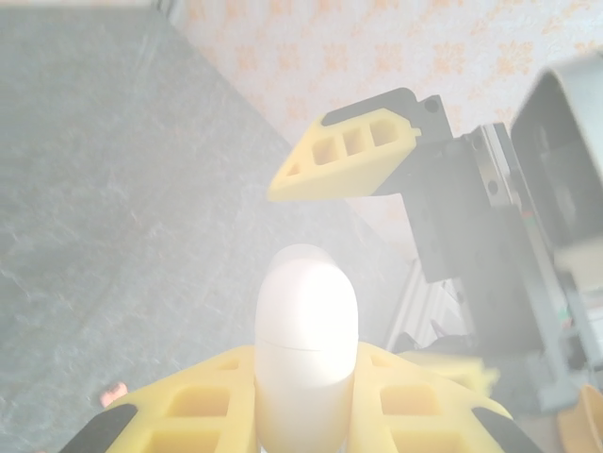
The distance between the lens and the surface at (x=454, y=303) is 737 mm.
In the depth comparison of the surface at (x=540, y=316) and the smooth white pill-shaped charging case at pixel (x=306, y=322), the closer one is the smooth white pill-shaped charging case at pixel (x=306, y=322).
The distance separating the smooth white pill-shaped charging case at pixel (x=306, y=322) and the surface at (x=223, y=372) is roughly 21 mm.
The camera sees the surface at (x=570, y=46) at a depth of 512 mm.
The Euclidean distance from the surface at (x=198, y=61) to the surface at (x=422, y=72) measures 402 mm.
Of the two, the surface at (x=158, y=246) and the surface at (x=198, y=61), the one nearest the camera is the surface at (x=158, y=246).
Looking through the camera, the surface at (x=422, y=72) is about 605 mm away.
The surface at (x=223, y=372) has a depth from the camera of 74 mm.
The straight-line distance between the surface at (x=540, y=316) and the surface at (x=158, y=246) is 390 mm.
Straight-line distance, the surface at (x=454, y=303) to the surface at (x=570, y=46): 469 mm.
